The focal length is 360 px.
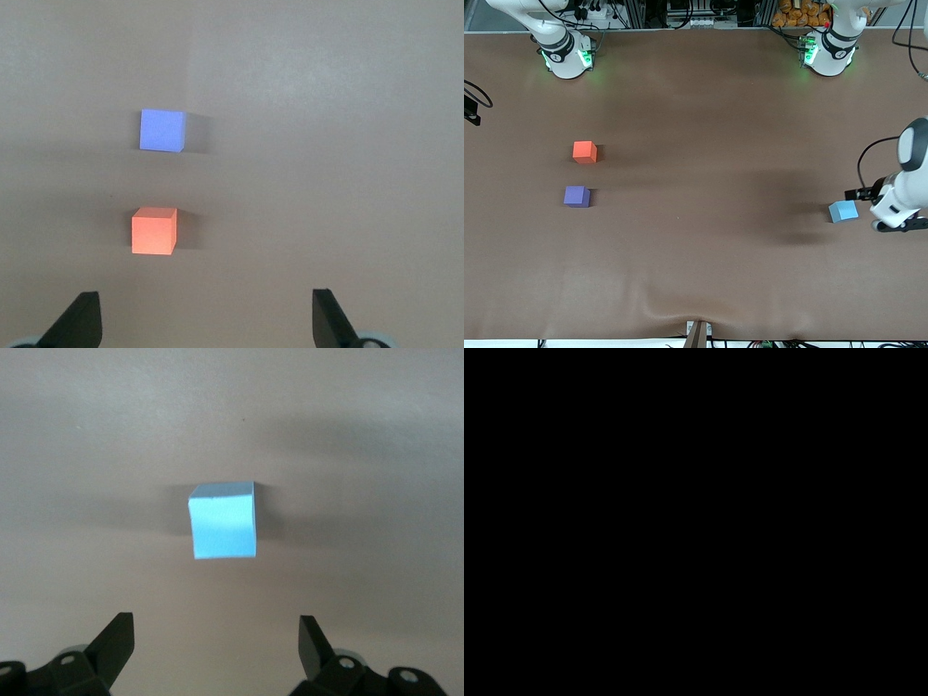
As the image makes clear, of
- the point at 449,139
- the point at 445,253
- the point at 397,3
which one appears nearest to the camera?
the point at 397,3

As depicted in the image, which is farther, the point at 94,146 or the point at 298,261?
the point at 298,261

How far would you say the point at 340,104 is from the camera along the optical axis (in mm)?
580

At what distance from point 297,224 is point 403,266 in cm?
20.5

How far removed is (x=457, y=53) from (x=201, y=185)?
46.4 centimetres

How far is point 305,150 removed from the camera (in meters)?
0.59

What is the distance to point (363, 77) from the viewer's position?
1.875 feet

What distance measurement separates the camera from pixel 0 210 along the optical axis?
2.009ft

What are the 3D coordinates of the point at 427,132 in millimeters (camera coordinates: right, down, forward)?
(322, -69, 588)

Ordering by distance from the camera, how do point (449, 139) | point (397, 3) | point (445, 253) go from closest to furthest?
point (397, 3) → point (449, 139) → point (445, 253)

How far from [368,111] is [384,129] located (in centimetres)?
4.1

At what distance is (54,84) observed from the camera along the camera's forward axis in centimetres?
57.3

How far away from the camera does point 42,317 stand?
25.60 inches

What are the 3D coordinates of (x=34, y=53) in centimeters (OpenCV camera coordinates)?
(-31.5, -19.3, 56.3)

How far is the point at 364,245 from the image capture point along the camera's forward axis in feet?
2.06

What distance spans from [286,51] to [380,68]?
15.3cm

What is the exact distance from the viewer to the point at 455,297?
2.116 feet

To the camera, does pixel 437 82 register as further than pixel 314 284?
No

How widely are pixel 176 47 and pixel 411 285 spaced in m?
0.58

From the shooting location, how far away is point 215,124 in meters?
0.59

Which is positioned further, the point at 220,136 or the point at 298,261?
the point at 298,261

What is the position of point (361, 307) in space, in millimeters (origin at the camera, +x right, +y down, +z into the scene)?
(233, 238, 648)

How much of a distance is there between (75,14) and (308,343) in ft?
2.26
